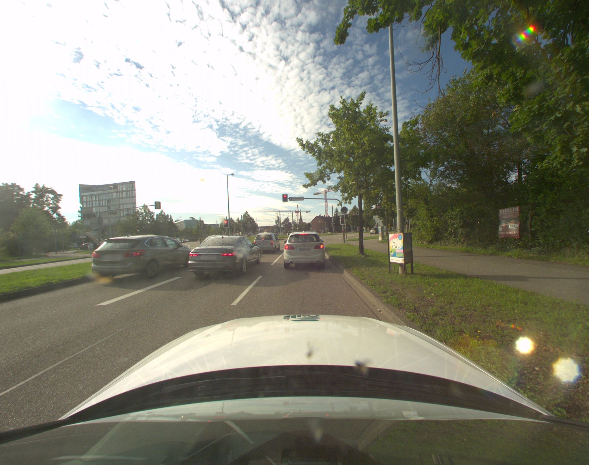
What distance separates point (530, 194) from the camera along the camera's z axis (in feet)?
25.4

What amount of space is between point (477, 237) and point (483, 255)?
1.73m

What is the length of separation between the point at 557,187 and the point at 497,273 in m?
4.10

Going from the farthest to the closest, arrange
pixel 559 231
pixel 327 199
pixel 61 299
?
pixel 327 199
pixel 559 231
pixel 61 299

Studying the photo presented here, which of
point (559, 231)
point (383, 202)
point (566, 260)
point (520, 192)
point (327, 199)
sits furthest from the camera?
point (383, 202)

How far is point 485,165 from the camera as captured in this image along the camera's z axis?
9853mm

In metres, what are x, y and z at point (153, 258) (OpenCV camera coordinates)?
(-5.35, 0.98, 8.10)

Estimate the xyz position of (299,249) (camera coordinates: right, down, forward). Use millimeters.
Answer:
(27, 727, 9052)

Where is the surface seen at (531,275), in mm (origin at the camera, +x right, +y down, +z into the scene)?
(5706, 1061, 5395)

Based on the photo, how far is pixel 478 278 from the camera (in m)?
5.39

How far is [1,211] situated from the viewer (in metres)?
46.9

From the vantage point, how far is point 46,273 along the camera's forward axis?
27.8 ft

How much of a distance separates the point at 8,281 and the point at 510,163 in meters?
17.6

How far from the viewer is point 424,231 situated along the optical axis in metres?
13.2

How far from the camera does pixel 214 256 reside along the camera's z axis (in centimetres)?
748

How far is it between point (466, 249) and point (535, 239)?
2.65 metres

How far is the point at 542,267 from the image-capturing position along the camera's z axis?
6144 millimetres

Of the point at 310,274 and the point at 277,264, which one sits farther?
the point at 277,264

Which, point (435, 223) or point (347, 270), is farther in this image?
point (435, 223)

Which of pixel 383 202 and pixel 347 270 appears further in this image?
pixel 383 202

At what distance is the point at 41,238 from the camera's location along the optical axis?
28.8 meters

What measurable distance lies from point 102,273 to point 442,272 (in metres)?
10.7

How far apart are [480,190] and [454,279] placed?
725cm
